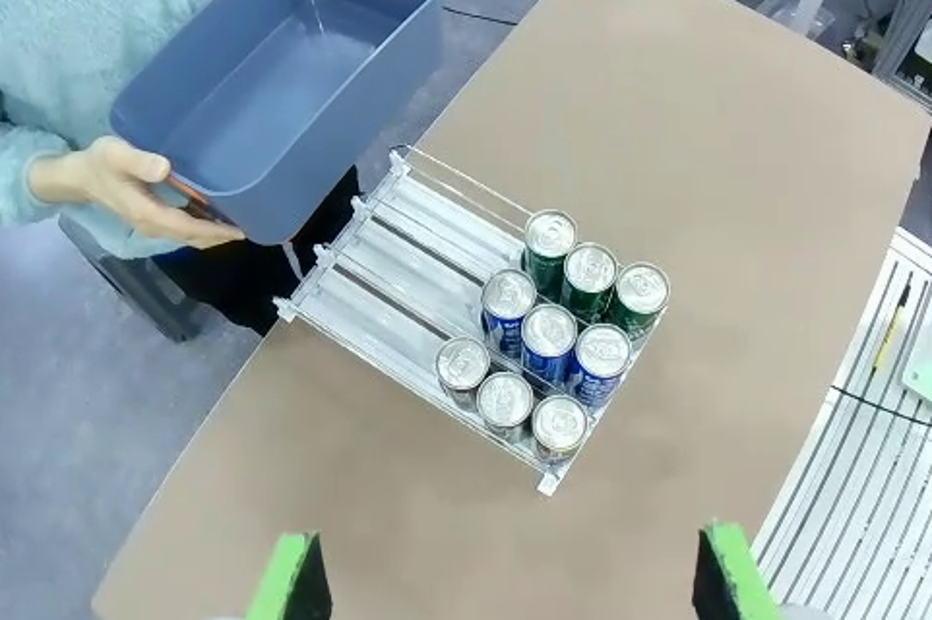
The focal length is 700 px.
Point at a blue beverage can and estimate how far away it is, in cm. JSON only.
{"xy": [601, 353], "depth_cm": 63.0}
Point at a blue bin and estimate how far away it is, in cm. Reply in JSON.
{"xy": [262, 101], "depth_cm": 61.4}
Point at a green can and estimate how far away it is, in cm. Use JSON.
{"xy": [590, 276], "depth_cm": 65.5}
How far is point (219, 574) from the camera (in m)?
0.699
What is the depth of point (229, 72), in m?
0.614
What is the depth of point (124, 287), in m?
1.465
